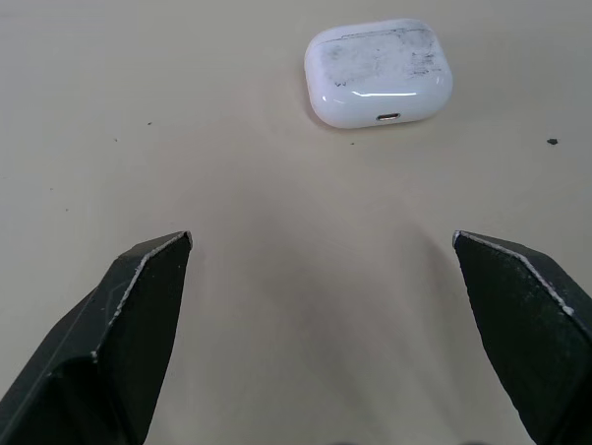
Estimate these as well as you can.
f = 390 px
1. Is the point at (368, 276) more in the foreground than the point at (490, 303)? Write 1 for yes and 0 for no.
0
2. Is the point at (417, 323) more in the foreground than the point at (430, 83)? Write 1 for yes and 0 for no.
1
3. What is the distance between the camera and the point at (253, 198)? Use a full sentence.
In camera coordinates, the point at (253, 198) has a depth of 124 millimeters.
4. If I'm looking through this camera, how far away is the point at (336, 192)? Use a full sentence.
In this image, the depth of the point at (336, 192) is roughly 123 millimeters.
5. How far off is the point at (342, 331) from whoever took this picture? Use a full sentence.
The depth at the point at (342, 331) is 104 millimeters.
